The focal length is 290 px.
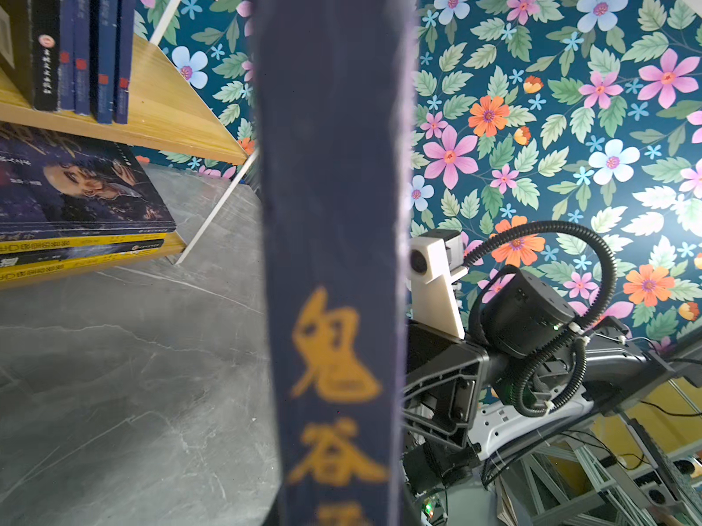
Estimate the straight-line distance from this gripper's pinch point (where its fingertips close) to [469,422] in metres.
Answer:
0.154

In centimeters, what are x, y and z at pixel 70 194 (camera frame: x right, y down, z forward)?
(-28.5, -6.6, 29.2)

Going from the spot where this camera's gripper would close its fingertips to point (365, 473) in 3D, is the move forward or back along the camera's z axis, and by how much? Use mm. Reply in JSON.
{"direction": "back", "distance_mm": 41}

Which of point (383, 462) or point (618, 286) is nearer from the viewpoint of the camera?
point (383, 462)

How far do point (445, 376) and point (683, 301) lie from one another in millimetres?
801

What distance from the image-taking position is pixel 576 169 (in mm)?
685

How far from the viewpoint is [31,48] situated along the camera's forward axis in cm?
15.3

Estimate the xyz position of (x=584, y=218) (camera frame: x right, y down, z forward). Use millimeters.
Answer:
(540, -95, 693)

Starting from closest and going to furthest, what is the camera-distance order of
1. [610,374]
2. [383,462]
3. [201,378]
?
1. [383,462]
2. [201,378]
3. [610,374]

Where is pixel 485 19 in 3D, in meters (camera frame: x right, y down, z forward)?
(0.316, -0.533, 0.701)

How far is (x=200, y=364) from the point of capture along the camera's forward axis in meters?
0.390

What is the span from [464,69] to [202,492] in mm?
899

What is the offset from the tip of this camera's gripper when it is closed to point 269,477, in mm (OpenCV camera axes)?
(-99, 199, 268)

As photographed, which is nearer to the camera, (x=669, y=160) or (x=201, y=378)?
(x=201, y=378)

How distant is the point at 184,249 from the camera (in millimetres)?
452

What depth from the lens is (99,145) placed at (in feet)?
1.166

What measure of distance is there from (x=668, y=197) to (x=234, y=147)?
868 millimetres

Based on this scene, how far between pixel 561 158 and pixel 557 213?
11.6 centimetres

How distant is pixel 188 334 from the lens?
1.326 feet

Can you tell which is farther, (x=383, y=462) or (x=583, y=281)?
(x=583, y=281)

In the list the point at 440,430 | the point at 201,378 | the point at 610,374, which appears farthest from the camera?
the point at 610,374

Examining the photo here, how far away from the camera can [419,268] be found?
9.47 inches

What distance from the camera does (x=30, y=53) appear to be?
0.508 feet

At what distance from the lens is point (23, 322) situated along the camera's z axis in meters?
0.275

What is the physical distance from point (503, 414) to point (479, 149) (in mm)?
562

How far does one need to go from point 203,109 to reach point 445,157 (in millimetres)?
583

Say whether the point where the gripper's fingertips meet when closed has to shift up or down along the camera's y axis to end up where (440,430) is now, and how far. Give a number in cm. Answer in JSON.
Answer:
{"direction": "down", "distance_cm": 5.7}
